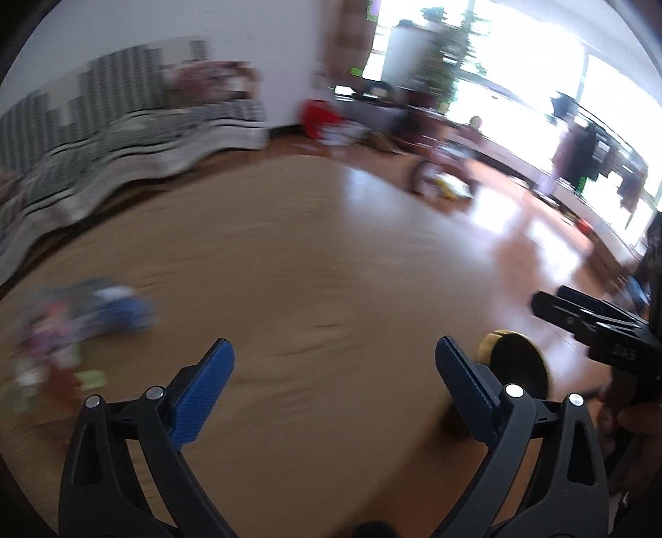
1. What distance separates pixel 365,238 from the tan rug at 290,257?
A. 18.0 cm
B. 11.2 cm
B
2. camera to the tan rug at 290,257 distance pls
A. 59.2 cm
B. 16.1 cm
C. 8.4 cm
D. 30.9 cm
D
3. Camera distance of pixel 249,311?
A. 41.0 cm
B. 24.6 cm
B
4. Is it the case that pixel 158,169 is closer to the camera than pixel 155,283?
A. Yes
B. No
B
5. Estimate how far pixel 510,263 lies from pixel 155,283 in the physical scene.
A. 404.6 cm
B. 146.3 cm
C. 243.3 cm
B
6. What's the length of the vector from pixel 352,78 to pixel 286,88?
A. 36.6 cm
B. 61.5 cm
B
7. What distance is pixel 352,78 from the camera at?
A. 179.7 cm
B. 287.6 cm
A
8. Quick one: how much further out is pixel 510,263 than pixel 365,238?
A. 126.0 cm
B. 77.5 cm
B
